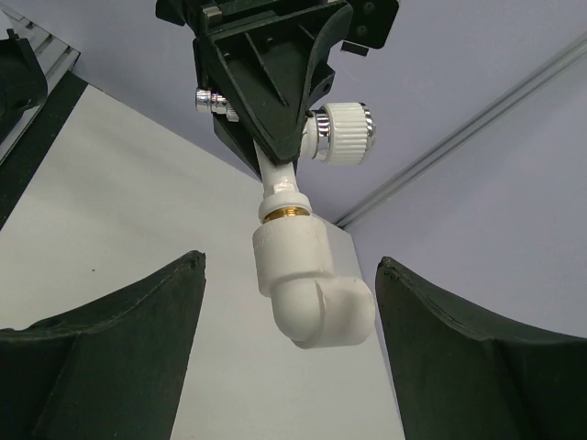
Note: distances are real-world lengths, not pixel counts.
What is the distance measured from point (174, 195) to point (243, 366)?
29.6cm

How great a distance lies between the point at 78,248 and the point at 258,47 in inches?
14.21

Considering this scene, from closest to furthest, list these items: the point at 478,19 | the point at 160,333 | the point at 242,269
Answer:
the point at 160,333 → the point at 242,269 → the point at 478,19

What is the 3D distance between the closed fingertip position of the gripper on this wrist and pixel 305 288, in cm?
1.4

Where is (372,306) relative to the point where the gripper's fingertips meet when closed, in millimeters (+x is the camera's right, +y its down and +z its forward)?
(38, 21, 11)

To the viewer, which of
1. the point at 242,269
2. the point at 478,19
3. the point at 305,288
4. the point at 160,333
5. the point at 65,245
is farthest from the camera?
the point at 478,19

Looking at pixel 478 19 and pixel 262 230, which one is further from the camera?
pixel 478 19

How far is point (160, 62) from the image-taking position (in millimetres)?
661

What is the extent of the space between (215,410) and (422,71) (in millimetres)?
701

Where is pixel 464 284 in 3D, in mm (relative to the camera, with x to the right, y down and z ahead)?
(329, 126, 693)

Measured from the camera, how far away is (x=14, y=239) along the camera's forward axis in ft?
1.292

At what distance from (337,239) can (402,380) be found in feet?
2.641

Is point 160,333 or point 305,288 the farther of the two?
point 305,288

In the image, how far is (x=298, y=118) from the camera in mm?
198

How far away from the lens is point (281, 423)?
0.493 m

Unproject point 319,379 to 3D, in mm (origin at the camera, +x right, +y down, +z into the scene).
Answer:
(41, 266, 592)

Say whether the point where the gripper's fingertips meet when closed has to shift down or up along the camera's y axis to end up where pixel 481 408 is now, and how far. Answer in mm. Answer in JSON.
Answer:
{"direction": "down", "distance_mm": 18}

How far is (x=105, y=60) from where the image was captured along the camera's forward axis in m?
0.648

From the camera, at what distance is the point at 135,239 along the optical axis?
1.644 ft

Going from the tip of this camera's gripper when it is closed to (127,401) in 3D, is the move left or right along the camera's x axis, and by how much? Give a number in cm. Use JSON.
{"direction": "left", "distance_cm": 3.6}

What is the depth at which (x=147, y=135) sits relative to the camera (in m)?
0.643

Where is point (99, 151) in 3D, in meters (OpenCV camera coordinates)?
(-0.300, -0.104, 0.547)

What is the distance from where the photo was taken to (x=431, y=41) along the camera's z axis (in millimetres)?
679

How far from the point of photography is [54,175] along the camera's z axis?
47.2 cm

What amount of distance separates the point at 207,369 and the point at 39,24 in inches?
24.58

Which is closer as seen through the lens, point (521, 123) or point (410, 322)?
point (410, 322)

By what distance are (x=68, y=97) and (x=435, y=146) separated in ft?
2.484
